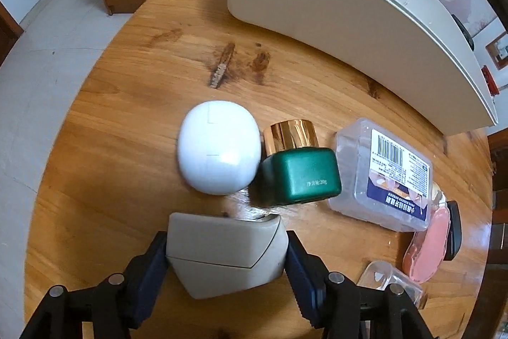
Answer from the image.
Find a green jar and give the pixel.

<300, 172>

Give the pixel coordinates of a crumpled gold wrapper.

Crumpled gold wrapper not found

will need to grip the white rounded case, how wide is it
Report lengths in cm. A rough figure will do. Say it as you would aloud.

Four centimetres

